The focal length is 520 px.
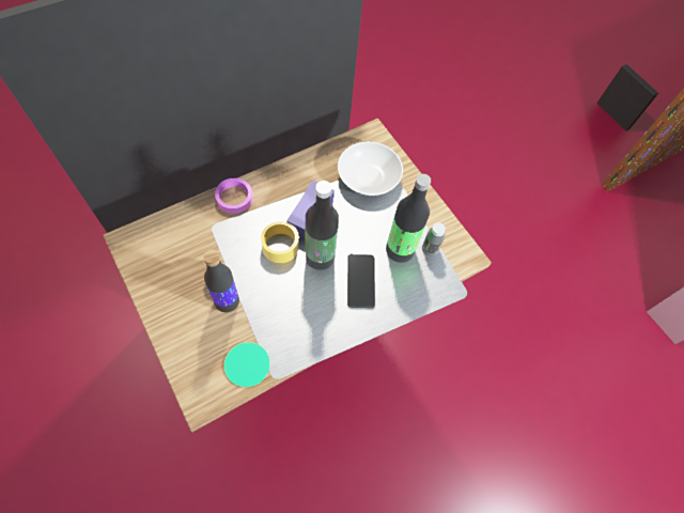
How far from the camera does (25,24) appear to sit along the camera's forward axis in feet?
3.134

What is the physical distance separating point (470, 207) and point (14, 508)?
2.170 meters

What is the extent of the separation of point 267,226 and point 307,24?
517 millimetres

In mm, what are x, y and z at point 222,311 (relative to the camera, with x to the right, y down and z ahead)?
(-279, 129, 1221)

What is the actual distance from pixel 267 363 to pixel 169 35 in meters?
0.750

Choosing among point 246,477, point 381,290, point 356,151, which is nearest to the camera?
point 381,290

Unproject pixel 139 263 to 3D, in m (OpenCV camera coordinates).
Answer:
(-0.494, 0.017, 1.272)

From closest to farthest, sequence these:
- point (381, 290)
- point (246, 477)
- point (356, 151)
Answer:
point (381, 290), point (356, 151), point (246, 477)

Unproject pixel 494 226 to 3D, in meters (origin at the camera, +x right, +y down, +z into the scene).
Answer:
(0.714, -0.143, 2.444)

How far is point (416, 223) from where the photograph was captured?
114.9 centimetres

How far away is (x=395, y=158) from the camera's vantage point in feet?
4.653

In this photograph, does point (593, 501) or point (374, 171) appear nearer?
point (374, 171)

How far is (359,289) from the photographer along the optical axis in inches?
49.82

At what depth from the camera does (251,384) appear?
1149 mm

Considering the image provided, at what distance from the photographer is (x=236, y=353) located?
1.179 m

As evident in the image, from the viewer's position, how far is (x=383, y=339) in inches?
84.87

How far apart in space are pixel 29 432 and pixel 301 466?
1006 mm

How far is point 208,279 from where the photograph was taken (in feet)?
3.578

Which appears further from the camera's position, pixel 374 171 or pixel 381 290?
pixel 374 171

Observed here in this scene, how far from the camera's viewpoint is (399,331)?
2.175 metres

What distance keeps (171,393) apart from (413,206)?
4.442ft

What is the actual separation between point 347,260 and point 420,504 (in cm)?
109.0
